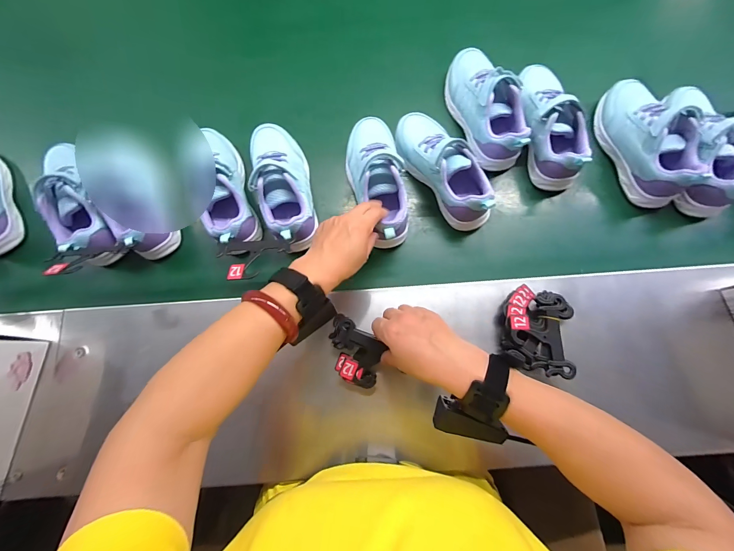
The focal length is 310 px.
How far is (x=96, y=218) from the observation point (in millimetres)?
450

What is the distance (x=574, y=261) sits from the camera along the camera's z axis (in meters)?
0.55

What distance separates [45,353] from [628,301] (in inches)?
32.81

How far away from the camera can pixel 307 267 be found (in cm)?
35.1

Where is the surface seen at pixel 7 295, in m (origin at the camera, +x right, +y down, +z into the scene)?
(-0.569, 0.032, 0.497)

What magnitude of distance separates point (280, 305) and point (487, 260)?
0.33m

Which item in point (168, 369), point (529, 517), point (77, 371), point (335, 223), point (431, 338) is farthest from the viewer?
point (529, 517)

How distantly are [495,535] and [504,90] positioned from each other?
54.9cm

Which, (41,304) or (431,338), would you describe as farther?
(41,304)

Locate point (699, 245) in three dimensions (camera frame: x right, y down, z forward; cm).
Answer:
(52.7, -4.7, 49.7)

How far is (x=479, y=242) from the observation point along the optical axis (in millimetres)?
493

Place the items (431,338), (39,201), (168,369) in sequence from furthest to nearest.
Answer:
(39,201), (431,338), (168,369)

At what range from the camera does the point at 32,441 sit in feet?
1.42

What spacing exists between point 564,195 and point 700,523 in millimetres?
425

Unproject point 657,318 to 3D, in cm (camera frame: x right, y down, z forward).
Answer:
(42.6, 6.2, 46.0)

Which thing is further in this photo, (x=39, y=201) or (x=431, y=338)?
(x=39, y=201)

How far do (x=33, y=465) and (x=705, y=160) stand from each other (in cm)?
103.8

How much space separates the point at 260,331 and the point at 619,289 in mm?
492

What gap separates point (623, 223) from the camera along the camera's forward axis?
0.53 meters

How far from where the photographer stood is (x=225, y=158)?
1.586ft

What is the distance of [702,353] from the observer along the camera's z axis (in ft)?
1.49

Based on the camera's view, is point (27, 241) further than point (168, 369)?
Yes

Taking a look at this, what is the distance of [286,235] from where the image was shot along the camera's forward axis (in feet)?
1.37
